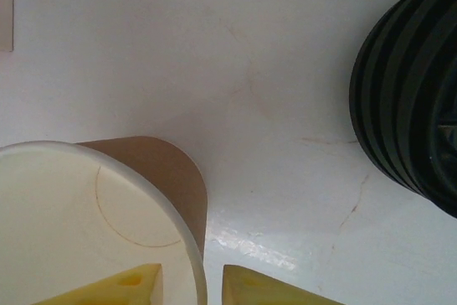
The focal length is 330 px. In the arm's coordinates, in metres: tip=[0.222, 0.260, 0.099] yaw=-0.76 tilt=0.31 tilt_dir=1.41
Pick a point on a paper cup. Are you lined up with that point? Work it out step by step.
Paper cup: pixel (48, 238)
Where the gripper would land: (193, 280)
Error right in the image ≈ -0.072 m
Error up in the image ≈ -0.011 m, after correcting for the viewing angle (in raw pixels, the point is above the landing spot)
Image right, in the arm's axes = (cos(yaw), sin(yaw)) = (cos(-0.76), sin(-0.76)) = (0.725, -0.689)
Image up, in the arm's axes = (-sin(yaw), cos(yaw)) = (0.689, 0.725)
Move = error right · image right + error up · image up = -0.072 · (0.725, -0.689) + (-0.011) · (0.689, 0.725) = (-0.060, 0.042) m
New position = tip + move = (0.222, 0.260) + (-0.060, 0.042) = (0.162, 0.302) m
Length of the move = √((-0.060)² + 0.042²) = 0.073 m
Lined up (within 0.02 m)? 0.073 ≥ 0.02, so no
